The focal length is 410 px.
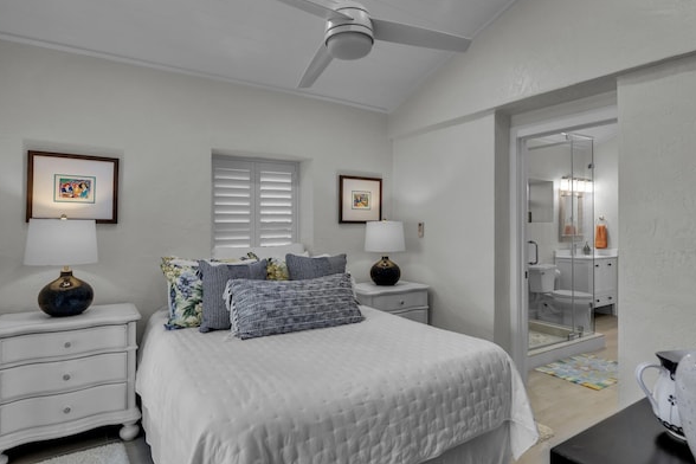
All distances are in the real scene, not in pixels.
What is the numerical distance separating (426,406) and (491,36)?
8.88ft

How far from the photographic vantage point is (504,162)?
329cm

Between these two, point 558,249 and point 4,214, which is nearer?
point 4,214

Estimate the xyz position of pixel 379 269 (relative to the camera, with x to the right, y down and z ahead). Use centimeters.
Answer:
(28, 34, 369)

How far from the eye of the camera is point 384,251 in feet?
11.9

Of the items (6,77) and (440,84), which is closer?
(6,77)

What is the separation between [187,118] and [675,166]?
317 centimetres

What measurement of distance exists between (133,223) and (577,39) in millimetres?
3201

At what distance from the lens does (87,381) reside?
2.34 meters

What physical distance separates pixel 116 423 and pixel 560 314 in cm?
453

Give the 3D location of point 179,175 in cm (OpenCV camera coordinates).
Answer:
(-129, -43, 306)

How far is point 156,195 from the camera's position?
297 centimetres

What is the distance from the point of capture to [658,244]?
88.7 inches

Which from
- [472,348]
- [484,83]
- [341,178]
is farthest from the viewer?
[341,178]

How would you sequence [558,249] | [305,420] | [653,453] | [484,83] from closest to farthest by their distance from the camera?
[653,453] → [305,420] → [484,83] → [558,249]

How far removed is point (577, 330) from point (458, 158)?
2.54 metres

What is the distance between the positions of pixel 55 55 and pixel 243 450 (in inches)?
110

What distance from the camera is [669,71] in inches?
86.4

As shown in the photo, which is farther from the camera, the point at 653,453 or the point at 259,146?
the point at 259,146

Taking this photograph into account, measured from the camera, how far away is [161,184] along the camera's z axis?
299 cm

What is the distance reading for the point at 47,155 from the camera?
8.52 feet

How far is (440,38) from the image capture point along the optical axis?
1.75 meters

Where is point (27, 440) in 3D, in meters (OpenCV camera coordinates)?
(-1.73, 1.13, 2.18)
